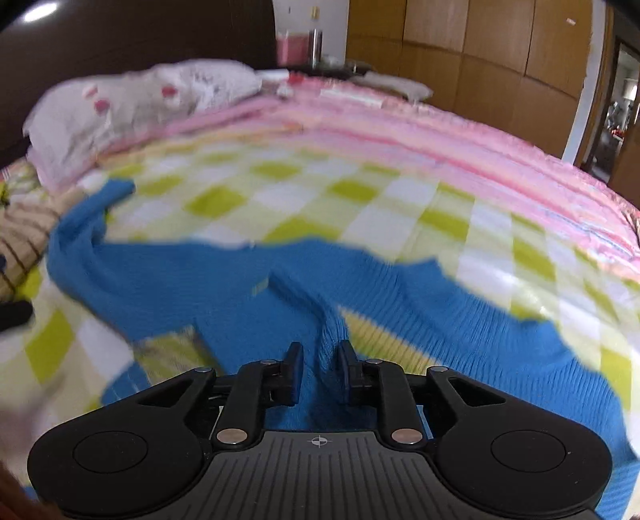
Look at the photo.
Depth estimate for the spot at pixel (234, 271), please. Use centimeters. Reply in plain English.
The camera is separated from the spot at pixel (234, 271) by 22.1 cm.
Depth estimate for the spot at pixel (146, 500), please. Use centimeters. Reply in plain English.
The camera is separated from the spot at pixel (146, 500) by 3.3 cm.
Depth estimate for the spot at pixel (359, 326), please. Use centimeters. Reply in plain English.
The camera is separated from the spot at pixel (359, 326) by 19.2 cm.
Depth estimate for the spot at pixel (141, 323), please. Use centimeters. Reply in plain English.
The camera is separated from the spot at pixel (141, 323) by 18.0 cm.
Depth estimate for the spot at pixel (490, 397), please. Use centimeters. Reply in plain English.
The camera is separated from the spot at pixel (490, 397) by 6.8 cm.
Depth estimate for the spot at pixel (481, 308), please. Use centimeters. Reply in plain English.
The camera is separated from the spot at pixel (481, 308) by 20.7 cm.
